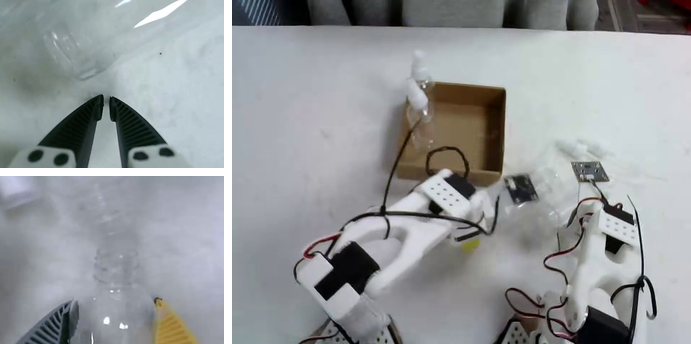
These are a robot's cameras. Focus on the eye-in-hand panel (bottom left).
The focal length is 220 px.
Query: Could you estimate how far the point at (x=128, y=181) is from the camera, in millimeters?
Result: 119 mm
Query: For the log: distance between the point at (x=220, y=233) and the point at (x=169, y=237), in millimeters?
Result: 28 mm
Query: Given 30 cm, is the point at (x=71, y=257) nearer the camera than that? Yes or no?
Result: yes
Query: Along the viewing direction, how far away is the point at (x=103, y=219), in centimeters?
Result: 12.4 cm
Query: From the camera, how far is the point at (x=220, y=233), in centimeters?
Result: 12.8 cm
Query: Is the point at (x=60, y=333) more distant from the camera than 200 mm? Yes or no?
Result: no
